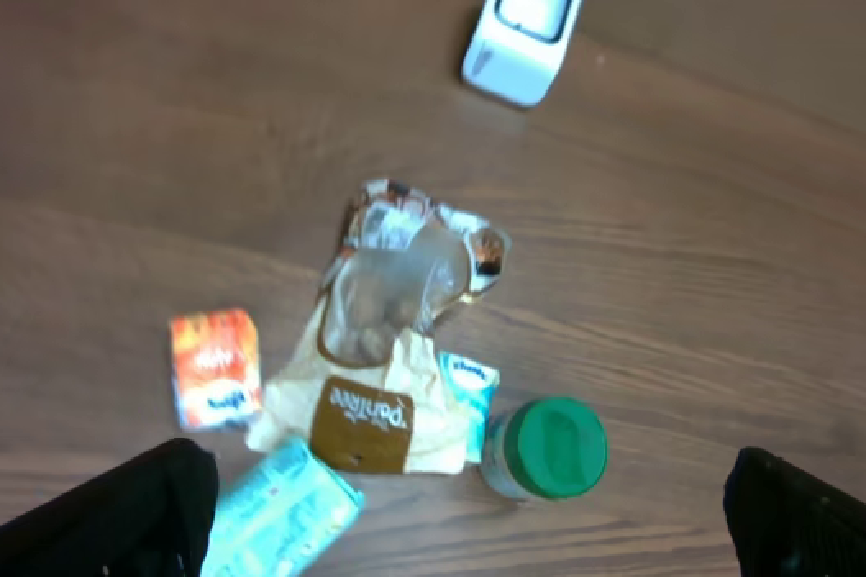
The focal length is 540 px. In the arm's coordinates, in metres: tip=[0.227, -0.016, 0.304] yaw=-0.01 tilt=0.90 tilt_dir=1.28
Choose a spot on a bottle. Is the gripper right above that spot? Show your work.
Bottle: pixel (545, 461)
Spot straight below the gripper: (317, 494)
Offset right in the image ~ 0.137 m
Offset up in the image ~ 0.020 m
Image right, in the arm's axes = (cos(yaw), sin(yaw)) = (cos(-0.01), sin(-0.01)) = (1.000, -0.010)
Image up, in the arm's axes = (-sin(yaw), cos(yaw)) = (0.010, 1.000)
Move = offset right * image right + offset up * image up = 0.137 * (1.000, -0.010) + 0.020 * (0.010, 1.000) = (0.137, 0.019) m
Target = tip + move = (0.227, -0.016) + (0.137, 0.019) = (0.364, 0.003) m
Length of the move = sqrt(0.137**2 + 0.019**2) = 0.138 m
Lined up (within 0.02 m)? 0.138 >= 0.02, so no
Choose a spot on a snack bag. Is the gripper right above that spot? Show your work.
Snack bag: pixel (217, 379)
Spot straight below the gripper: (317, 494)
Offset right in the image ~ -0.073 m
Offset up in the image ~ 0.070 m
Image right, in the arm's axes = (cos(yaw), sin(yaw)) = (cos(-0.01), sin(-0.01)) = (1.000, -0.010)
Image up, in the arm's axes = (-sin(yaw), cos(yaw)) = (0.010, 1.000)
Move = offset right * image right + offset up * image up = -0.073 * (1.000, -0.010) + 0.070 * (0.010, 1.000) = (-0.072, 0.071) m
Target = tip + move = (0.227, -0.016) + (-0.072, 0.071) = (0.155, 0.055) m
Length of the move = sqrt((-0.072)**2 + 0.071**2) = 0.101 m
Lined up (within 0.02 m)? 0.101 >= 0.02, so no
